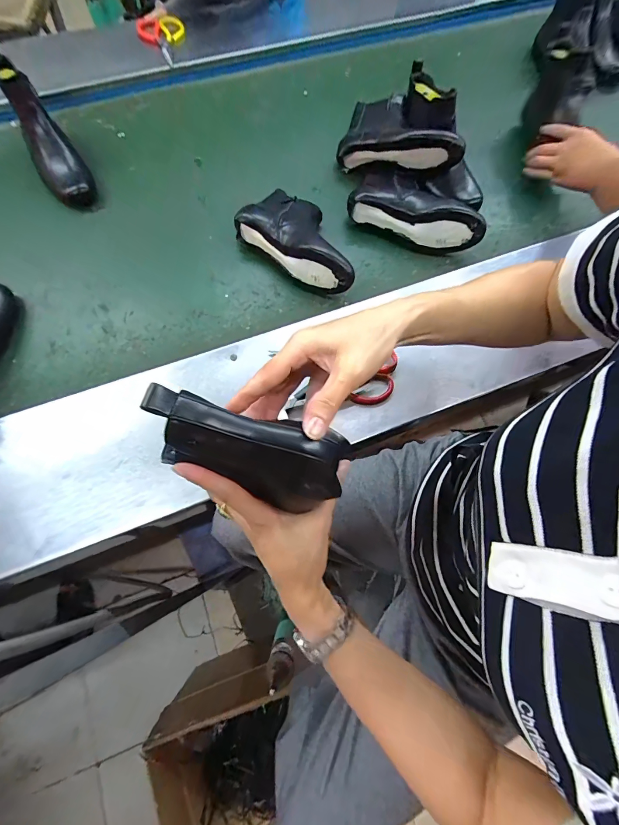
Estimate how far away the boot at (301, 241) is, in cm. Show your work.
Edge pixels: (242, 207), (351, 286)
True span ≈ 25.1 cm
Span in the image = √((351 - 242)² + (286 - 207)²) = 135 px
Focal length ≈ 340 px
Distance from the camera = focal length · true span / span in the image = 340 · 25.1 / 135 = 63.2 cm
